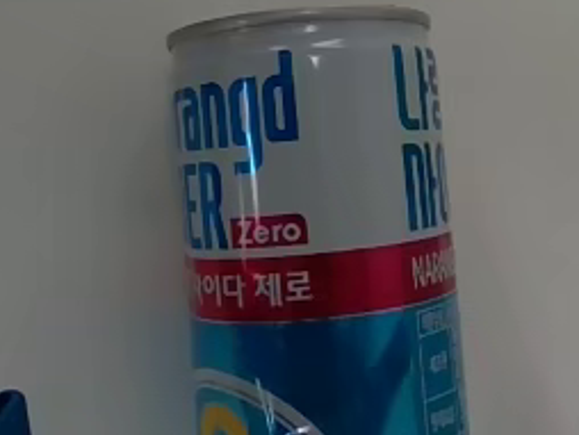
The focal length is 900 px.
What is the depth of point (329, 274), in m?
0.155
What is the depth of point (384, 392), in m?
0.156
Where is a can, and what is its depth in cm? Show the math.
Pixel: (331, 376)
Edge pixels: (194, 392), (462, 369)
Apparent span = sqrt((462 - 194)**2 + (392 - 369)**2) = 269 px
Actual span ~ 5.0 cm
Distance = focal length * actual span / apparent span = 900 * 5.0 / 269 = 16.7 cm
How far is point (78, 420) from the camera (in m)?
0.185
